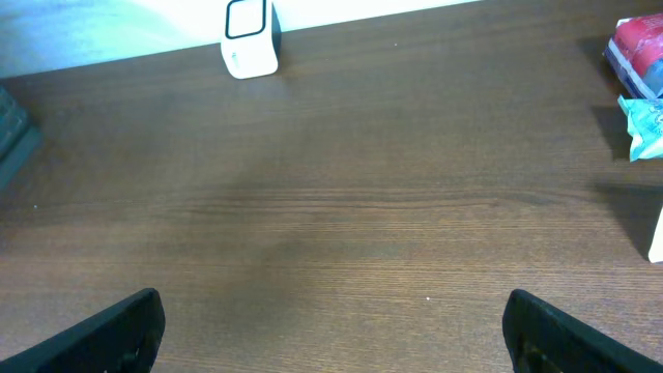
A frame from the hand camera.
**Question:** Operator check: the green wipes packet left or right of TCP?
A) right
B) left
**Answer:** A) right

**Question:** How much further along its pointing direction must the tool tip go to reach the level of the green wipes packet?
A) 27.0 centimeters
B) 48.2 centimeters
**Answer:** A) 27.0 centimeters

